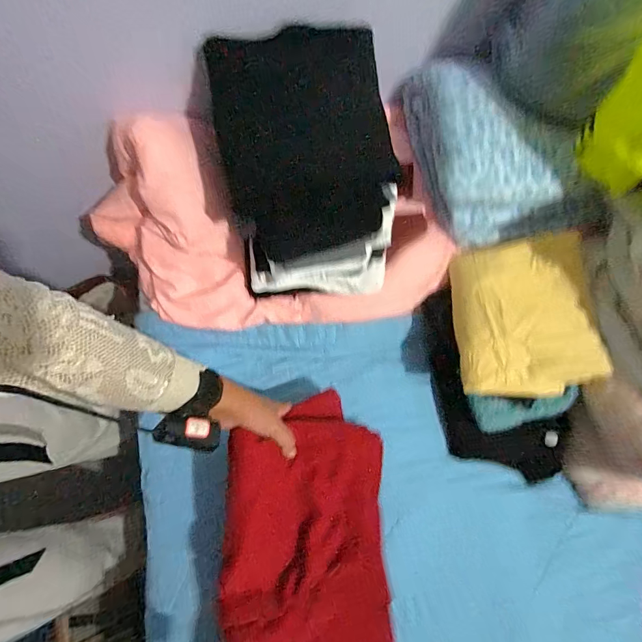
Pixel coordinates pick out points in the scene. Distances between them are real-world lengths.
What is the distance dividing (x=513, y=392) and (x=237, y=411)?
0.40 m

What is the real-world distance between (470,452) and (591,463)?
0.559 ft

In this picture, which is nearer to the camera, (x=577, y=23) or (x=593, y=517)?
(x=577, y=23)

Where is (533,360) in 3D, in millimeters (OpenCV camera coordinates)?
(303, 56, 523)

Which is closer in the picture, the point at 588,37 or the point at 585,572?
the point at 588,37

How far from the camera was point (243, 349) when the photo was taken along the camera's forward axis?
0.68 meters

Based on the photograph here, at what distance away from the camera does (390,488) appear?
0.63m

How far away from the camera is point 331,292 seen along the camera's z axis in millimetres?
667

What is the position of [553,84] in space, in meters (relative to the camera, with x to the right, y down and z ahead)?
(0.351, -0.358, 0.555)

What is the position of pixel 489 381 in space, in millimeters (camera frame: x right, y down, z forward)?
(246, 89, 537)

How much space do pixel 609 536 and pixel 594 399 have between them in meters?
0.24

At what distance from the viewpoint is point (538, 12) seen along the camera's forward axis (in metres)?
0.56

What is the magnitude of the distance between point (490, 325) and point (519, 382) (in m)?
0.09

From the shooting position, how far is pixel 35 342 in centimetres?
30.1

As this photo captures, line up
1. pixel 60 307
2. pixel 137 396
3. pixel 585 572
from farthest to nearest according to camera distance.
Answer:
pixel 585 572, pixel 137 396, pixel 60 307

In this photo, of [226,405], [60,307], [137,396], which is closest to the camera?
[60,307]

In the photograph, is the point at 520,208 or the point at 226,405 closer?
the point at 226,405

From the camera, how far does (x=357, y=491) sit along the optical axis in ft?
1.76

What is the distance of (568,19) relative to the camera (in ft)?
1.76

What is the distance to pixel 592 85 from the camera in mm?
524

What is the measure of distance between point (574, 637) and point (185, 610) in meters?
0.58

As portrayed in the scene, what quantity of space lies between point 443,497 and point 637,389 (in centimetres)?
33.2

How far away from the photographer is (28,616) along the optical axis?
0.51 m
